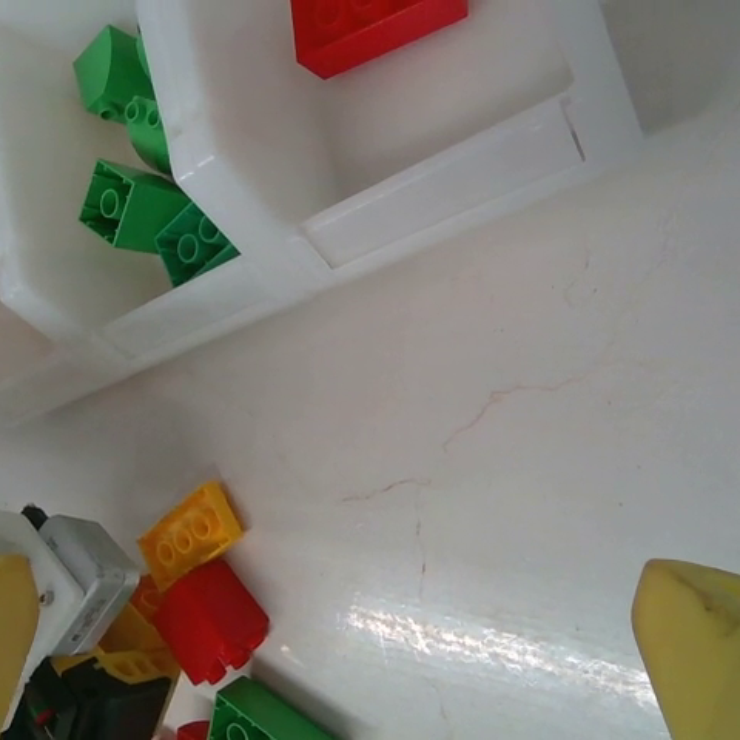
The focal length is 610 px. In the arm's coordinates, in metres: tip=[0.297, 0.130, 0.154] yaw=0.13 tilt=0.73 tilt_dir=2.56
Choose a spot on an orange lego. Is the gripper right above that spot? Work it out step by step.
Orange lego: pixel (201, 528)
Where the gripper would land: (559, 462)
Offset right in the picture ≈ -0.168 m
Offset up in the picture ≈ -0.049 m
Picture right, in the arm's axes = (cos(yaw), sin(yaw)) = (cos(0.13), sin(0.13)) = (0.992, 0.130)
Picture up, in the arm's axes = (-sin(yaw), cos(yaw)) = (-0.130, 0.992)
Move = offset right × picture right + offset up × picture up = -0.168 × (0.992, 0.130) + (-0.049) × (-0.130, 0.992) = (-0.160, -0.070) m
Goal = tip + move = (0.297, 0.130) + (-0.160, -0.070) = (0.137, 0.060) m
Length of the move = √((-0.160)² + (-0.070)²) = 0.175 m
Lined up (within 0.02 m)? 0.175 ≥ 0.02, so no
